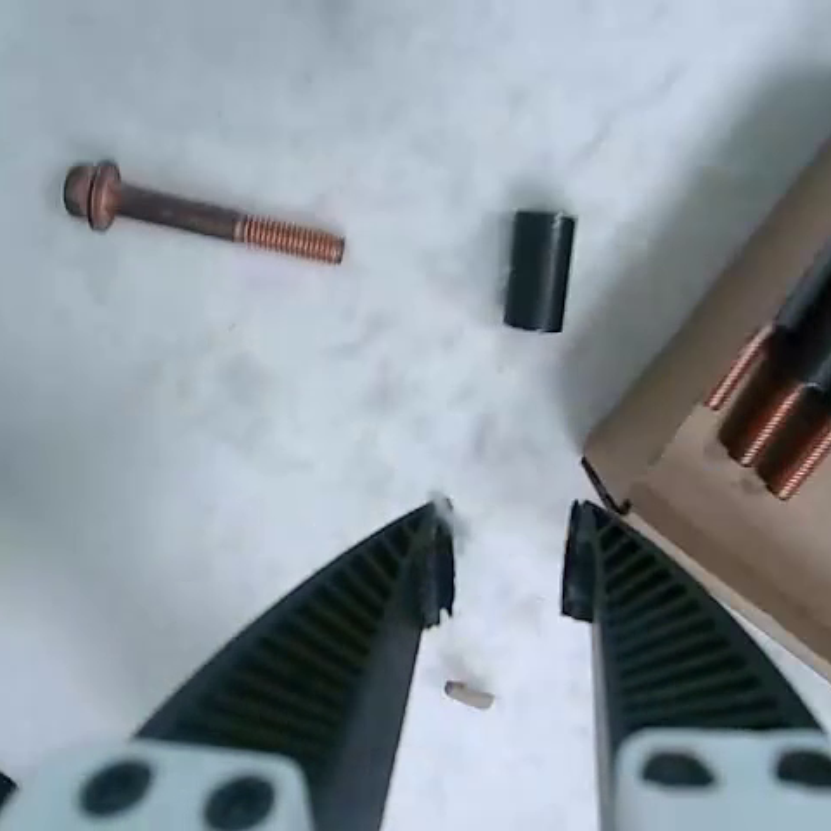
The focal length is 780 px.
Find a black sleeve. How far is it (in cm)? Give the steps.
Location: (537, 270)
Edge pixels: (531, 331), (546, 211)
Size in the image = √((546 - 531)² + (331 - 211)²) = 121 px
Real size ≈ 3.3 cm
Distance = focal length · real size / size in the image = 780 · 3.3 / 121 = 21.3 cm
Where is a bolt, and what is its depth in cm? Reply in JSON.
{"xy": [206, 219], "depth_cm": 21.0}
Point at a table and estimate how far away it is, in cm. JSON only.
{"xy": [189, 433], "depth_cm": 23.2}
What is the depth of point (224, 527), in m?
0.239
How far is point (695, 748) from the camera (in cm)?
7.8
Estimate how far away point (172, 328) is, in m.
0.225
